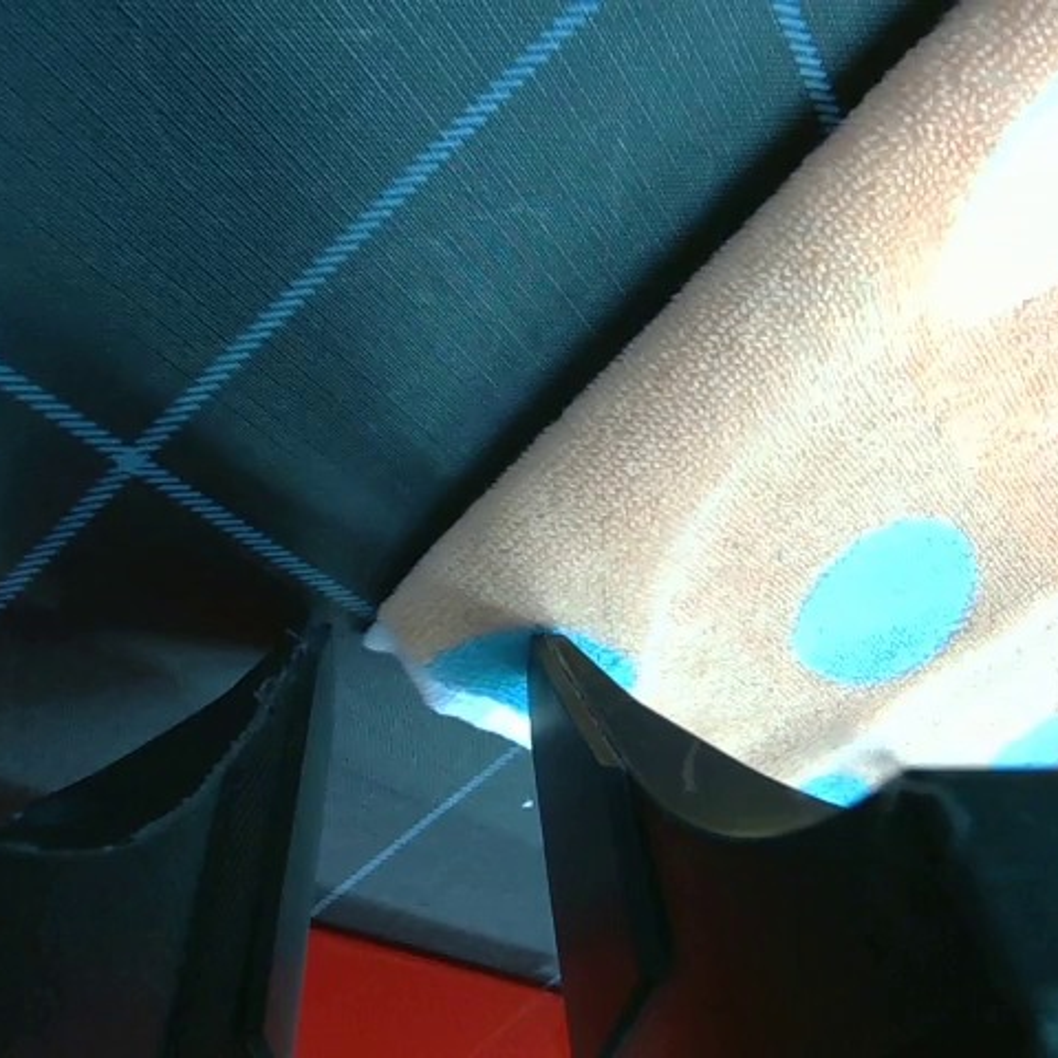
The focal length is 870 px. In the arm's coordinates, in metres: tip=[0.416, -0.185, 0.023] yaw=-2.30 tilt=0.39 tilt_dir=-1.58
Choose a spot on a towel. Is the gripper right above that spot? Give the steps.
Towel: pixel (836, 519)
Where the gripper would land: (429, 637)
Offset right in the image ≈ 0.082 m
Offset up in the image ≈ 0.009 m
Image right, in the arm's axes = (cos(yaw), sin(yaw)) = (cos(-2.30), sin(-2.30)) = (-0.666, -0.746)
Image up, in the arm's axes = (-sin(yaw), cos(yaw)) = (0.746, -0.666)
Move = offset right × image right + offset up × image up = 0.082 × (-0.666, -0.746) + 0.009 × (0.746, -0.666) = (-0.048, -0.067) m
New position = tip + move = (0.416, -0.185) + (-0.048, -0.067) = (0.368, -0.252) m
Distance to move = √((-0.048)² + (-0.067)²) = 0.082 m
Lined up (within 0.02 m)? 0.082 ≥ 0.02, so no
